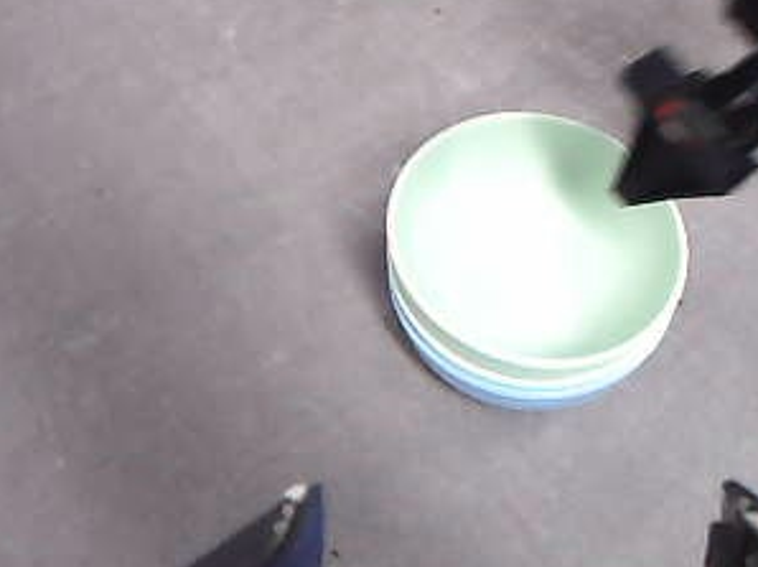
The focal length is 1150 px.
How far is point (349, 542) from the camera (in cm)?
52.1
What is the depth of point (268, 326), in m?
0.579
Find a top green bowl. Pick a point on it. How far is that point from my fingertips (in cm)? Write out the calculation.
Where the fingertips would meet: at (519, 524), depth ≈ 13.3 cm
Top green bowl: at (515, 245), depth ≈ 57.8 cm
Forward = object depth − fingertip depth = 57.8 − 13.3 = 44.5 cm
Right of the fingertips ≈ -0.3 cm
Down from the fingertips ≈ -5.0 cm
Total distance = √(forward² + right² + down²) = √(44.5² + (-0.3)² + (-5.0)²) = 44.8 cm
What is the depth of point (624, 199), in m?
0.509
